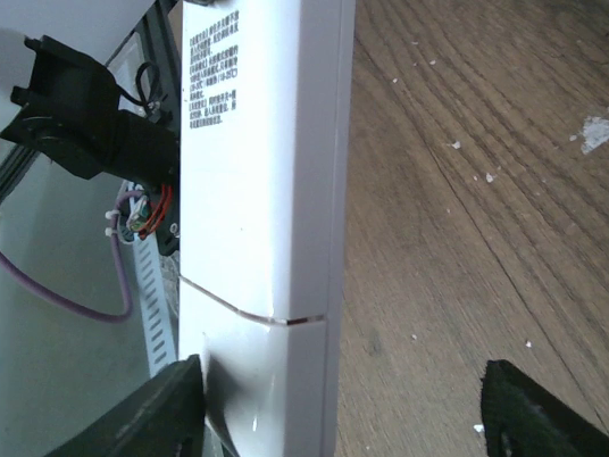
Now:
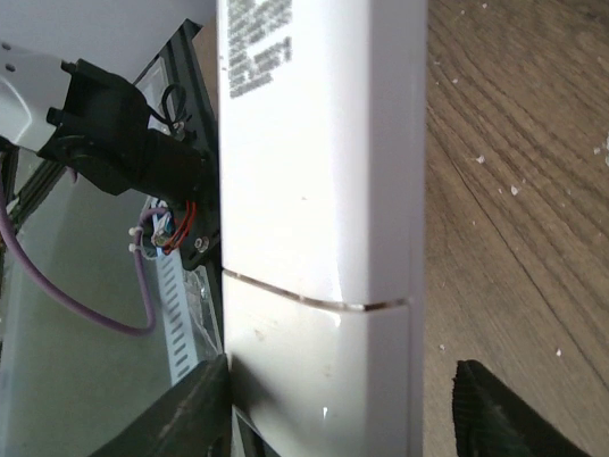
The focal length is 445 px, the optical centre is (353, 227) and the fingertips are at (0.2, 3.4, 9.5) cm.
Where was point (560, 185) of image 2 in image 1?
[535, 173]
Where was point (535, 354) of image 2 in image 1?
[506, 345]
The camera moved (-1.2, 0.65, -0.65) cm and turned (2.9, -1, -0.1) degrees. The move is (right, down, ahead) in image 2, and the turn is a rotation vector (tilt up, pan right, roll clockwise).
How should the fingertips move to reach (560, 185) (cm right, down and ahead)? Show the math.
Match in image 1: (535, 173)
Lens distortion: small
With the camera's turn undone = (535, 173) rotated by (-2.9, 1, 0.1) degrees = (543, 196)
Shift in x = 543 − 560 = -17 px
Pixels from centre = 543 − 353 = 190 px
Depth = (focal length × move right − pixels from centre × move ahead) ÷ shift = (445 × (-1.2) − 190 × (-0.65)) ÷ (-17) = (-534 − (-123.5)) ÷ (-17) = -410.5 ÷ (-17) = 24.1 cm
Right of the camera = (x − centre x) × depth ÷ focal length = (560 − 353) × 24.1 ÷ 445 = 11.2 cm
Down from the camera = (y − centre y) × depth ÷ focal length = (185 − 227) × 24.1 ÷ 445 = -2.3 cm
Offset = (right, down, depth) − fingertips = (11.2, -2.3, 24.1) − (0.2, 3.4, 9.5) = (11.0, -5.7, 14.6) cm
Would closing now pinch that exact spot? no
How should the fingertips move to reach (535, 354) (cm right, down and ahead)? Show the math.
Match in image 1: (506, 345)
Lens distortion: small
With the camera's turn undone = (506, 345) rotated by (-2.9, 1, 0.1) degrees = (517, 371)
Shift in x = 517 − 535 = -18 px
Pixels from centre = 517 − 353 = 164 px
Depth = (focal length × move right − pixels from centre × move ahead) ÷ shift = (445 × (-1.2) − 164 × (-0.65)) ÷ (-18) = (-534 − (-106.6)) ÷ (-18) = -427.4 ÷ (-18) = 23.7 cm
Right of the camera = (x − centre x) × depth ÷ focal length = (535 − 353) × 23.7 ÷ 445 = 9.7 cm
Down from the camera = (y − centre y) × depth ÷ focal length = (354 − 227) × 23.7 ÷ 445 = 6.8 cm
Offset = (right, down, depth) − fingertips = (9.7, 6.8, 23.7) − (0.2, 3.4, 9.5) = (9.5, 3.4, 14.2) cm
Would closing now pinch that exact spot? no
